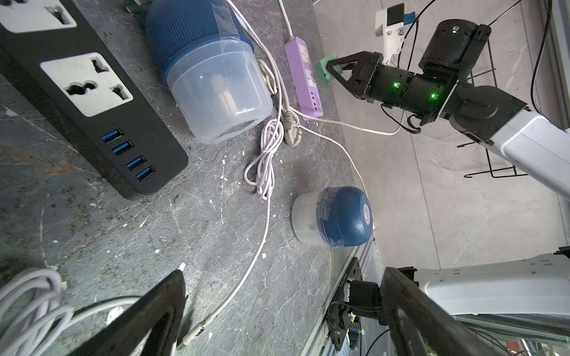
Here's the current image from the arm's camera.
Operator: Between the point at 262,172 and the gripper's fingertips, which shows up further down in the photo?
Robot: The gripper's fingertips.
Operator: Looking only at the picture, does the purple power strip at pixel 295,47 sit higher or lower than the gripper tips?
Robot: Higher.
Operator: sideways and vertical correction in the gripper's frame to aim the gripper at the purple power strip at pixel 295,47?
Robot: Right by 0.024 metres, up by 0.114 metres.
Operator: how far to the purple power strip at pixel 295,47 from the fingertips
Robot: Around 0.429 metres.
